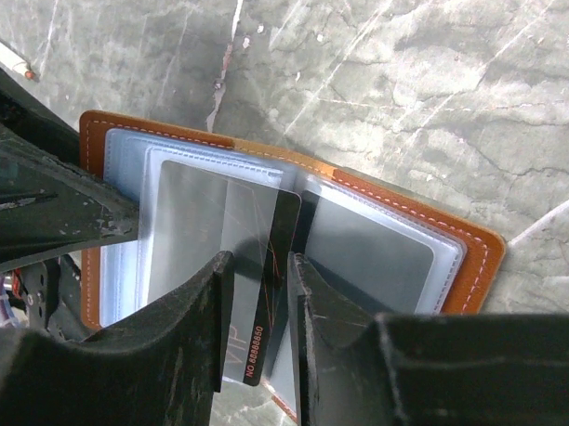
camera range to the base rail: Not in this picture
